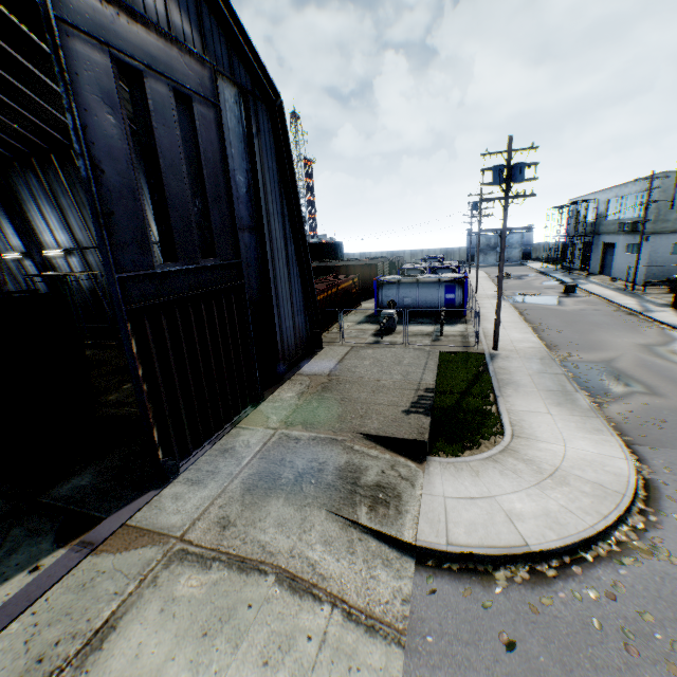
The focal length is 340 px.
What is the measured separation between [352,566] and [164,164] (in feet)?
31.9

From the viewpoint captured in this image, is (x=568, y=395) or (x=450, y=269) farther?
(x=450, y=269)

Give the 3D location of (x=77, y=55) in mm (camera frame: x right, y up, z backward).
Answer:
(-4796, 5205, -6227)

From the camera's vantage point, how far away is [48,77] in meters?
13.0

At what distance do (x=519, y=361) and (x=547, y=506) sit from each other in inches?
381

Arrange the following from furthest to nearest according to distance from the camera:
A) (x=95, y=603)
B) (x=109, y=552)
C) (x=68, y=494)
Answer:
(x=68, y=494)
(x=109, y=552)
(x=95, y=603)

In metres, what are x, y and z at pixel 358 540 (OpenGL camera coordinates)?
(0.40, -4.07, -6.84)

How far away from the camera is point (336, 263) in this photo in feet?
124

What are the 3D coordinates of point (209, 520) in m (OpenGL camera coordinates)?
(-2.70, -3.84, -7.12)

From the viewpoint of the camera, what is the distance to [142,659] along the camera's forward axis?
4758 millimetres

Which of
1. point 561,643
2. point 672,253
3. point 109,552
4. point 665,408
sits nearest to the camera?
point 561,643

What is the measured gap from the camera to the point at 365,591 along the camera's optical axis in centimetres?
594

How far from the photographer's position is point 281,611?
5.36m

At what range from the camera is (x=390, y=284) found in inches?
1039

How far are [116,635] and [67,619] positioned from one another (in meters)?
1.00

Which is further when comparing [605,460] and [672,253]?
[672,253]

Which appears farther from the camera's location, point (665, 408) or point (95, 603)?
point (665, 408)

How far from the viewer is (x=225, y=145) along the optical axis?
1020 cm

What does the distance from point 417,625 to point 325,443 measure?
4672mm

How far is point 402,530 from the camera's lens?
23.3 feet

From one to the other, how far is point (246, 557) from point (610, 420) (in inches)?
461

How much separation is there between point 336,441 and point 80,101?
9.38m

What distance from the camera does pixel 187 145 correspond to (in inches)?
356
